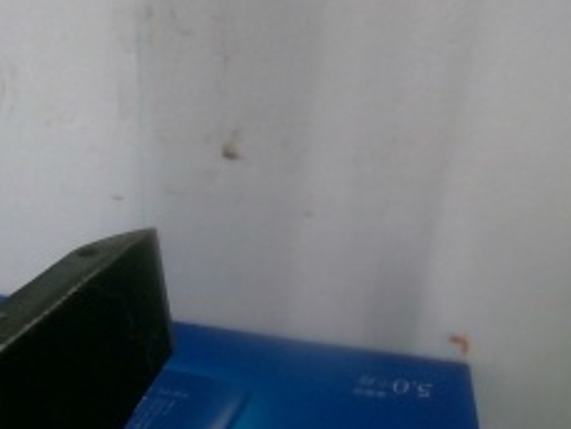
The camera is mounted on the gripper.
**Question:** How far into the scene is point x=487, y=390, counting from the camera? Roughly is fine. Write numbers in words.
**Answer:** twenty-five centimetres

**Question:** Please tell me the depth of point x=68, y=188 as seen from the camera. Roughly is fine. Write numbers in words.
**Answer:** twenty-seven centimetres

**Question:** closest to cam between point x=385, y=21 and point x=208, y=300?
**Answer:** point x=385, y=21

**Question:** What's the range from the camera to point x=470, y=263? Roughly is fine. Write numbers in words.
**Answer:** twenty-three centimetres

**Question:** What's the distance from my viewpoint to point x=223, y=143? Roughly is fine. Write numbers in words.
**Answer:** twenty-four centimetres

